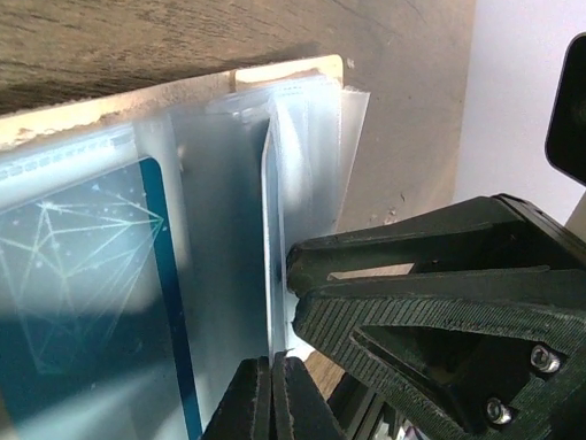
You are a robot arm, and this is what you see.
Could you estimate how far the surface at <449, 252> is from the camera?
~0.148 m
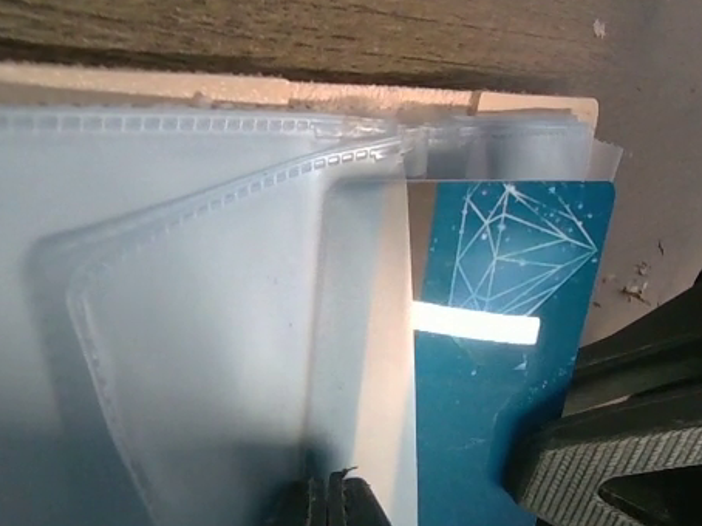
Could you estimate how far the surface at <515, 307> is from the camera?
~0.101 m
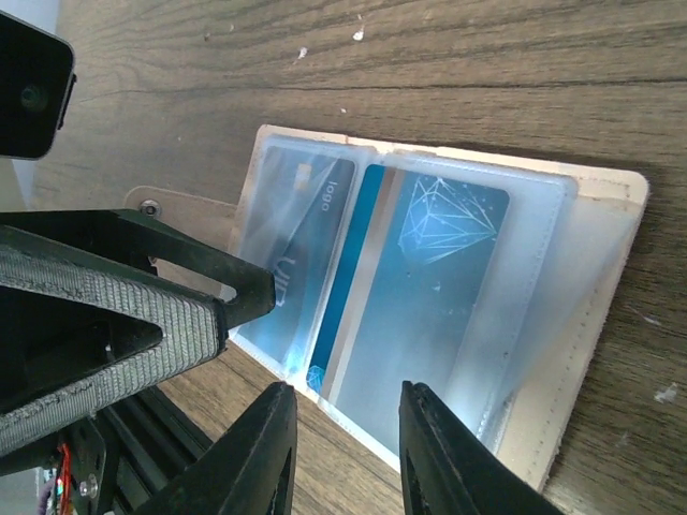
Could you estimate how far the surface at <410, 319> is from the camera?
~0.131 m
